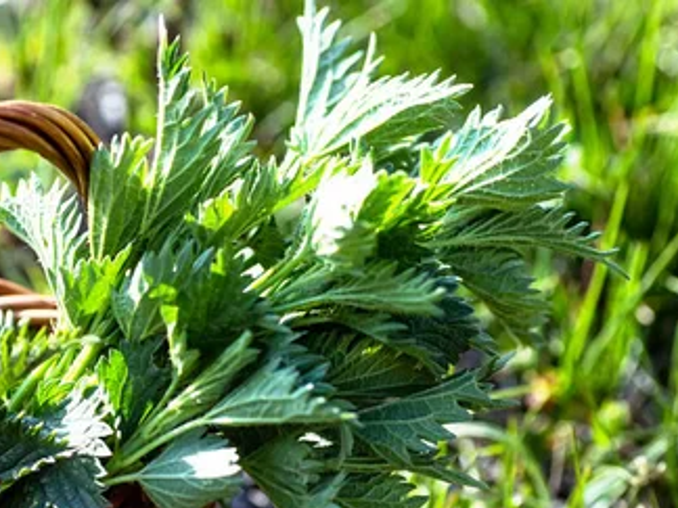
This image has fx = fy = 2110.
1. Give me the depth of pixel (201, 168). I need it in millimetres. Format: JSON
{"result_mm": 803}
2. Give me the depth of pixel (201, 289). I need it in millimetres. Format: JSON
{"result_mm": 757}
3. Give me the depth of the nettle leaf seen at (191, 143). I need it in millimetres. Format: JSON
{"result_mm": 797}
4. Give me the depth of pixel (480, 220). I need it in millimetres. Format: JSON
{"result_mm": 823}
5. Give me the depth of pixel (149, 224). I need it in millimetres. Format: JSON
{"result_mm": 811}
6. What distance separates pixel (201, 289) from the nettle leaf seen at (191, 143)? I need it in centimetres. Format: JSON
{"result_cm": 7}
